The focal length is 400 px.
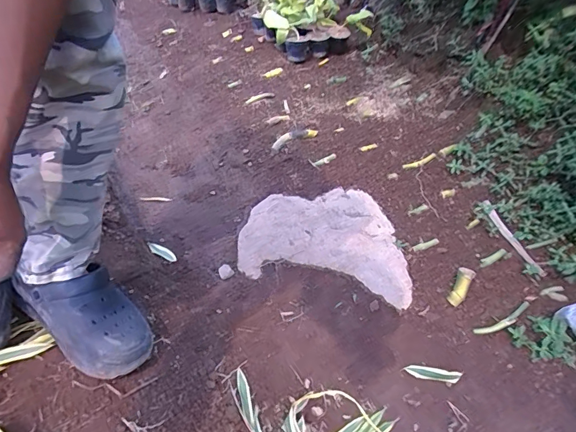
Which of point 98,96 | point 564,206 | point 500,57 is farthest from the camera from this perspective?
point 500,57

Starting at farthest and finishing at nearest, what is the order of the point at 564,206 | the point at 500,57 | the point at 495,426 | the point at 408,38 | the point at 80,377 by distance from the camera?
the point at 408,38
the point at 500,57
the point at 564,206
the point at 495,426
the point at 80,377

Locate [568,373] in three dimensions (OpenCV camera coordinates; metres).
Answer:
(0.551, 0.310, 0.777)

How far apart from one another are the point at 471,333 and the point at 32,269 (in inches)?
31.83

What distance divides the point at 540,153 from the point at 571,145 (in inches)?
3.28

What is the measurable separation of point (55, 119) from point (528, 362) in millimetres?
913

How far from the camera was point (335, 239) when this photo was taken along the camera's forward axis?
94.5 cm

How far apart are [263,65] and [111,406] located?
4.396 feet

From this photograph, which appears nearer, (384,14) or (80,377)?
(80,377)

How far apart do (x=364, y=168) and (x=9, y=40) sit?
0.950 m

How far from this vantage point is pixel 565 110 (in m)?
1.147

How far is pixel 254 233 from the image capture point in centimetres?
94.4

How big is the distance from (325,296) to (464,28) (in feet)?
3.423

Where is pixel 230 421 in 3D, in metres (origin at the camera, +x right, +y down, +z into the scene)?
(-0.087, 0.312, 0.601)

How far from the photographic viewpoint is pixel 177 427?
561 millimetres

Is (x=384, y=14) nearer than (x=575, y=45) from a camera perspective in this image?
No

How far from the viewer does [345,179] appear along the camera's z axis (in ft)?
3.710

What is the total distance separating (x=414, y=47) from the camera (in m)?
1.497

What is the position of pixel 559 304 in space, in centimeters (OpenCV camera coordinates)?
(61.3, 20.0, 89.4)

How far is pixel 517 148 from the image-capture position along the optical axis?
1.187 meters

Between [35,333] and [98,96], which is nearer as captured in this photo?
[98,96]

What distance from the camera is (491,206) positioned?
104.6 cm

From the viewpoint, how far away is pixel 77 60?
412 millimetres
